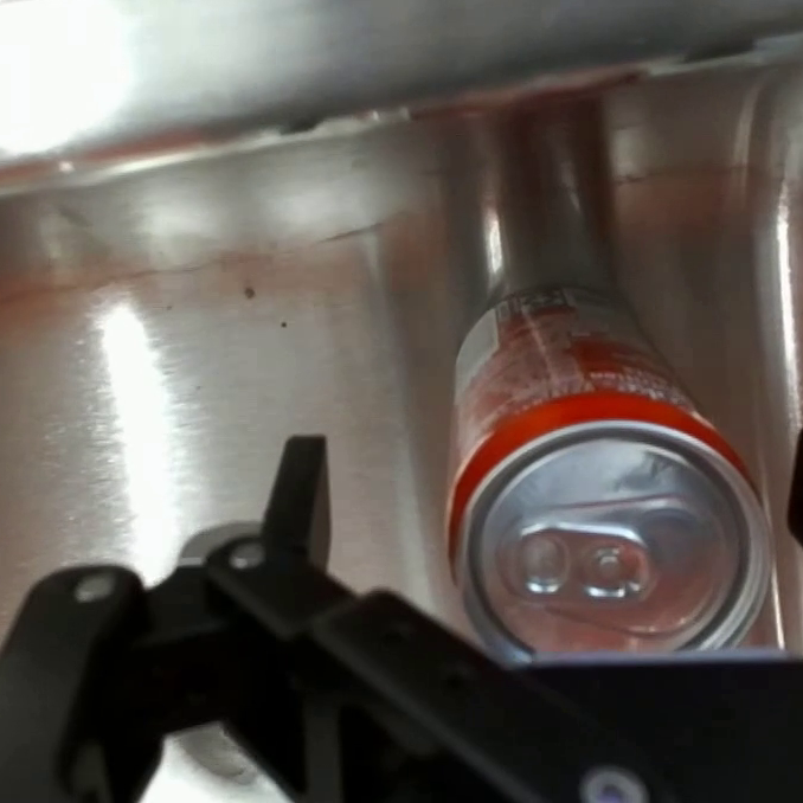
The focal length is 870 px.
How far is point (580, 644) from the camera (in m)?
0.153
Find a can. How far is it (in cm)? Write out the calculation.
Location: (608, 526)
Edges: (452, 478), (739, 458)
Span in the image = sqrt((739 - 452)^2 + (478 - 458)^2) = 288 px
Real span: about 4.8 cm
Distance from the camera = focal length * real span / span in the image = 870 * 4.8 / 288 = 14.5 cm
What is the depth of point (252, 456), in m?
0.257
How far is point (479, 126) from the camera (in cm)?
22.2
